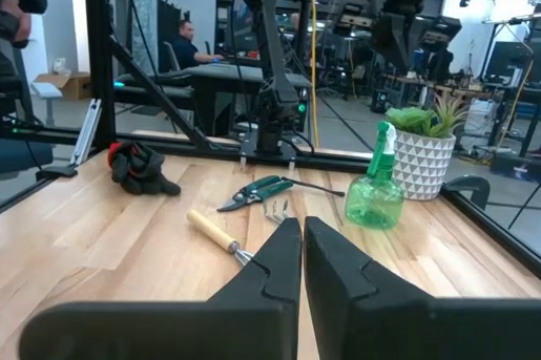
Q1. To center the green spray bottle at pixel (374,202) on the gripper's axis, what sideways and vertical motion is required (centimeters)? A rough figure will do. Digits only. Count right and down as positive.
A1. 14, 16

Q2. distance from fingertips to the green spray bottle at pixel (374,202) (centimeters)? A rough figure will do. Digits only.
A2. 42

